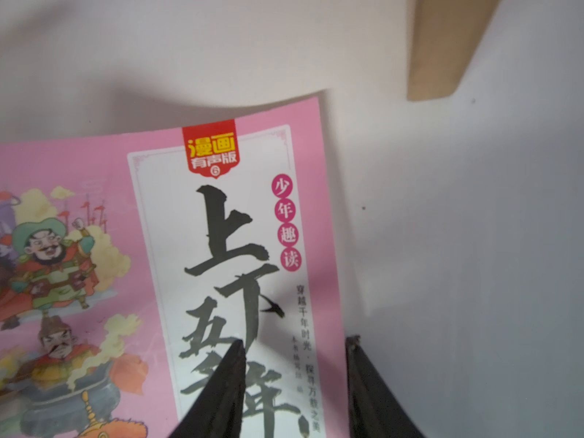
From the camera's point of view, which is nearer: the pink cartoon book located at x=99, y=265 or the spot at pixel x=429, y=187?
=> the spot at pixel x=429, y=187
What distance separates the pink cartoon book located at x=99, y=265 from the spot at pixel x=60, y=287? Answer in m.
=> 0.018 m
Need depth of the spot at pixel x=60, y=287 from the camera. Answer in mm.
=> 105 mm
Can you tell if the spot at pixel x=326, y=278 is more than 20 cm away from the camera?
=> no
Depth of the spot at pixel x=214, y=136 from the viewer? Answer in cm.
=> 10.4 cm
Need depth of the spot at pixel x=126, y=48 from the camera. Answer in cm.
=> 12.9 cm
